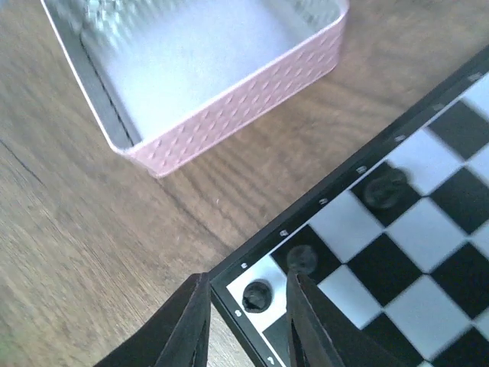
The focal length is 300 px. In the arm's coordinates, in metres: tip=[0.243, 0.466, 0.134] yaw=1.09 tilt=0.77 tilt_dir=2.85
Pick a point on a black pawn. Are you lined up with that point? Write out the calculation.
Black pawn: pixel (257, 294)
Where the gripper would land, going straight down: (274, 285)
Offset right in the image ≈ -0.010 m
Offset up in the image ≈ -0.005 m
Image right, in the arm's axes = (cos(yaw), sin(yaw)) = (cos(1.09), sin(1.09)) = (0.462, 0.887)
Image up, in the arm's axes = (-sin(yaw), cos(yaw)) = (-0.887, 0.462)
Move = offset right × image right + offset up × image up = -0.010 × (0.462, 0.887) + (-0.005) × (-0.887, 0.462) = (0.000, -0.011) m
Target = tip + move = (0.243, 0.466) + (0.000, -0.011) = (0.243, 0.455) m
Length of the move = √(0.000² + (-0.011)²) = 0.011 m
Lined up (within 0.02 m)? 0.011 < 0.02, so yes
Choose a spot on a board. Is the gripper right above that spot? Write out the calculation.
Board: pixel (403, 267)
Where the gripper would land, going straight down: (274, 285)
Offset right in the image ≈ 0.074 m
Offset up in the image ≈ 0.010 m
Image right, in the arm's axes = (cos(yaw), sin(yaw)) = (cos(1.09), sin(1.09)) = (0.462, 0.887)
Image up, in the arm's axes = (-sin(yaw), cos(yaw)) = (-0.887, 0.462)
Move = offset right × image right + offset up × image up = 0.074 × (0.462, 0.887) + 0.010 × (-0.887, 0.462) = (0.025, 0.070) m
Target = tip + move = (0.243, 0.466) + (0.025, 0.070) = (0.268, 0.536) m
Length of the move = √(0.025² + 0.070²) = 0.074 m
Lined up (within 0.02 m)? 0.074 ≥ 0.02, so no
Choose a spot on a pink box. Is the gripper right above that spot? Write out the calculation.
Pink box: pixel (173, 74)
Where the gripper would land, going straight down: (274, 285)
Offset right in the image ≈ -0.078 m
Offset up in the image ≈ 0.165 m
Image right, in the arm's axes = (cos(yaw), sin(yaw)) = (cos(1.09), sin(1.09)) = (0.462, 0.887)
Image up, in the arm's axes = (-sin(yaw), cos(yaw)) = (-0.887, 0.462)
Move = offset right × image right + offset up × image up = -0.078 × (0.462, 0.887) + 0.165 × (-0.887, 0.462) = (-0.182, 0.007) m
Target = tip + move = (0.243, 0.466) + (-0.182, 0.007) = (0.061, 0.473) m
Length of the move = √((-0.182)² + 0.007²) = 0.182 m
Lined up (within 0.02 m)? 0.182 ≥ 0.02, so no
